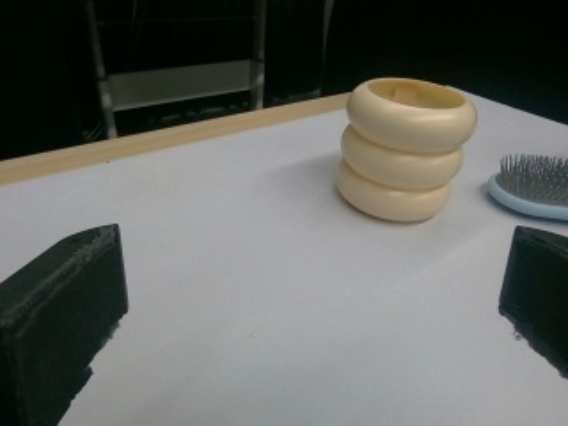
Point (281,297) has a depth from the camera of 254 mm.
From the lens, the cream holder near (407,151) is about 290 mm away.
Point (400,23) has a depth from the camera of 1447 mm.
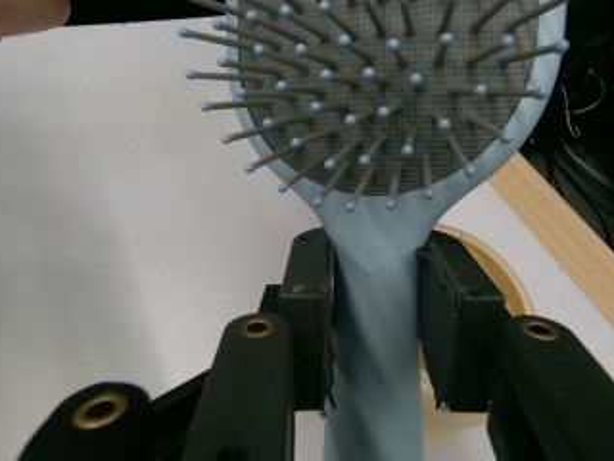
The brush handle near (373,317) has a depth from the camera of 92 mm.
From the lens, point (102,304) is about 264 mm away.
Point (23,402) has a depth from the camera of 229 mm.
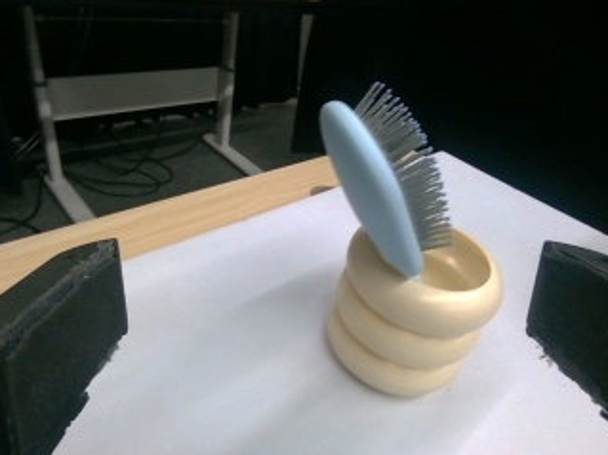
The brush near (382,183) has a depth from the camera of 182 mm.
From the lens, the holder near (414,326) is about 248 mm away.
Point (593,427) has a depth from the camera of 307 mm.
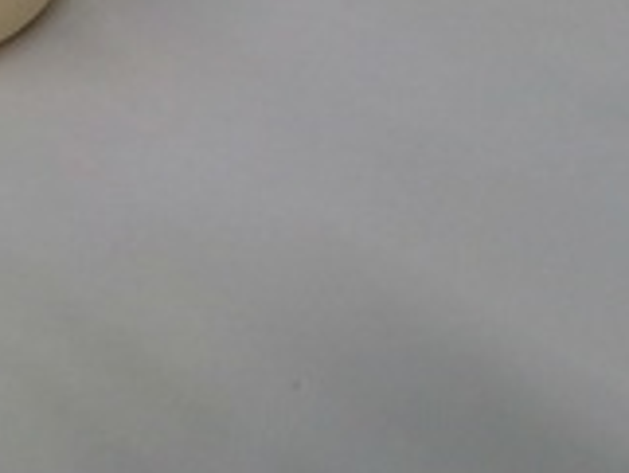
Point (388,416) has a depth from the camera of 210 mm.
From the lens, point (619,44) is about 299 mm away.
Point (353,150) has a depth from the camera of 261 mm.
